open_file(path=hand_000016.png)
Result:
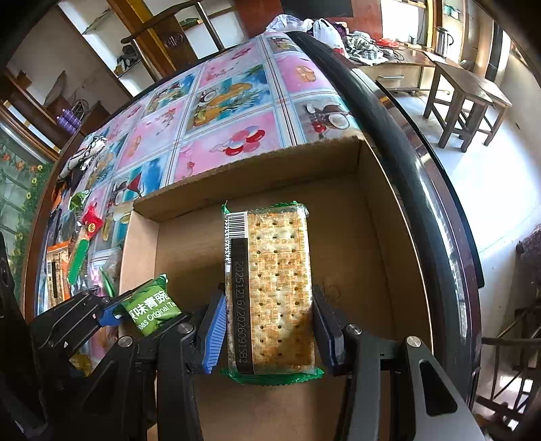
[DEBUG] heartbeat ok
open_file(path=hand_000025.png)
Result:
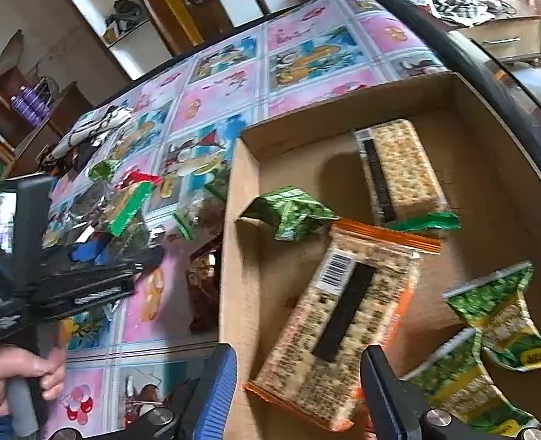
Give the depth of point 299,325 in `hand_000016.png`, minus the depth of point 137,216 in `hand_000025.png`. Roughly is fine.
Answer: -220 mm.
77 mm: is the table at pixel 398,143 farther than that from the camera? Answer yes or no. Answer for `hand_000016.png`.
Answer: Yes.
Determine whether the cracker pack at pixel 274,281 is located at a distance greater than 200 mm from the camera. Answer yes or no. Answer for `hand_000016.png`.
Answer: No.
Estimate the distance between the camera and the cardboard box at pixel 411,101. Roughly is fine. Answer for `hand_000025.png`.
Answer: Approx. 264 mm.
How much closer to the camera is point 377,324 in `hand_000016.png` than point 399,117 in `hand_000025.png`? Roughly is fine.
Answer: 166 mm.
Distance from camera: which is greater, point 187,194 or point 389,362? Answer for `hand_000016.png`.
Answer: Point 187,194.
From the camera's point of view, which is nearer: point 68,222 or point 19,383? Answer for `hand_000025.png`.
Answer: Point 19,383.
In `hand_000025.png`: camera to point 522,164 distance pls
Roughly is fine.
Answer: Approx. 172 mm.
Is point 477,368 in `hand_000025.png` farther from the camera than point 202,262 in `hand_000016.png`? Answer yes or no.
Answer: No.
